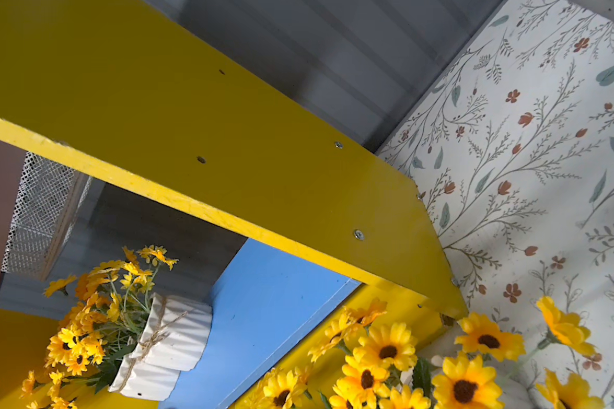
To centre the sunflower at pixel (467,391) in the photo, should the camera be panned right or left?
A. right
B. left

A

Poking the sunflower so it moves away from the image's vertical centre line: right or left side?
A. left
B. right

A

